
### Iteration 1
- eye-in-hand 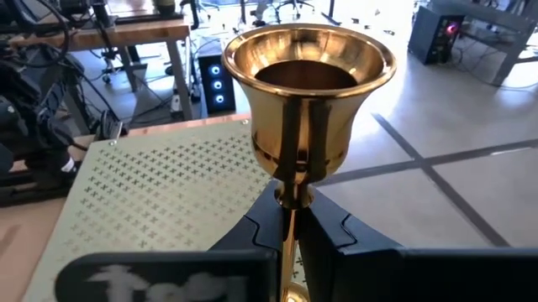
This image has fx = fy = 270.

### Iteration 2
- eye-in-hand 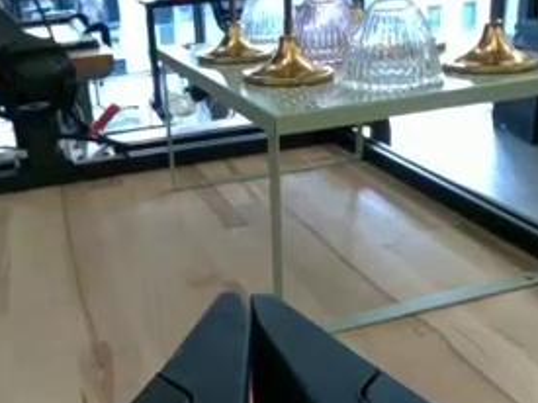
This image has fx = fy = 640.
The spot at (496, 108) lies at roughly 13 ft from the camera.
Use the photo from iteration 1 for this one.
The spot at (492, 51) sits 9 ft from the camera.
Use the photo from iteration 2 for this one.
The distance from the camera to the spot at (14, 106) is 2 ft.
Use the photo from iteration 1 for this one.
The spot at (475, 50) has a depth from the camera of 9 ft.
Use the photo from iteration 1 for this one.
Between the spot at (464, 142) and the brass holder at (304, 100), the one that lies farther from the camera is the spot at (464, 142).
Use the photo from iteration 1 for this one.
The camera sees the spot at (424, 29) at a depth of 9 ft.
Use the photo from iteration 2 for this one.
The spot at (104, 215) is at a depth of 2 ft.
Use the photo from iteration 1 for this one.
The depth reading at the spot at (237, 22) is 11 ft.
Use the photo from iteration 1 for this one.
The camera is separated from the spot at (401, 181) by 5 ft.
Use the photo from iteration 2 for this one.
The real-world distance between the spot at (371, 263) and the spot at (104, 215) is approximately 1 ft.
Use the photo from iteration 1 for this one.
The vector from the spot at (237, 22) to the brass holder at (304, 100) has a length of 12 ft.
